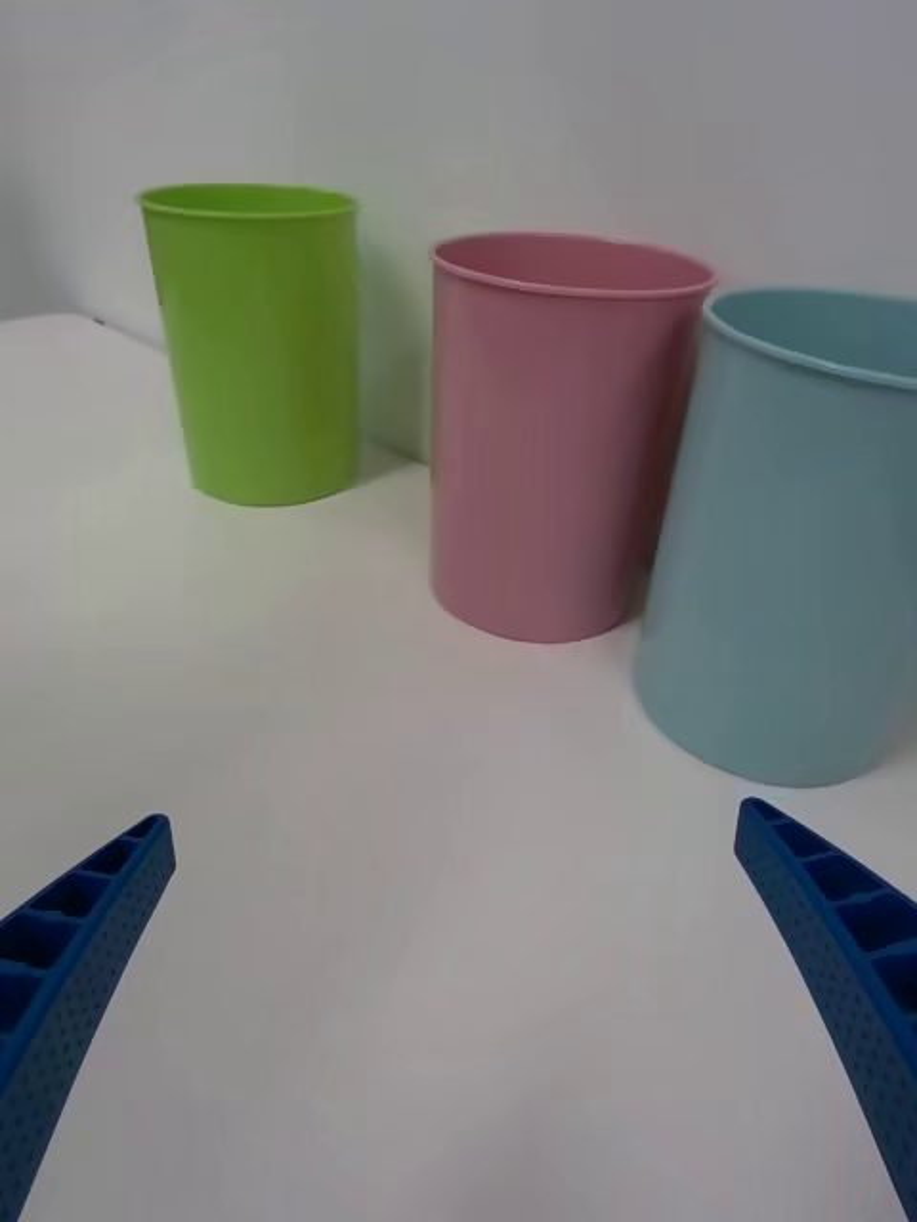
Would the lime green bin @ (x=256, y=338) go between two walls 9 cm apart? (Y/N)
N
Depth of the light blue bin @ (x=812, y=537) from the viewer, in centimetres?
About 31.2 cm from the camera.
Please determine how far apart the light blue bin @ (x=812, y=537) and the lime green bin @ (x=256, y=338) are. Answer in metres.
I'd say 0.409 m.
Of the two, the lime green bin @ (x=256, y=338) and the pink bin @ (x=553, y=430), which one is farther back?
The lime green bin is further away.
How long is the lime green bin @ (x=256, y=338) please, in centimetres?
27.0 cm.
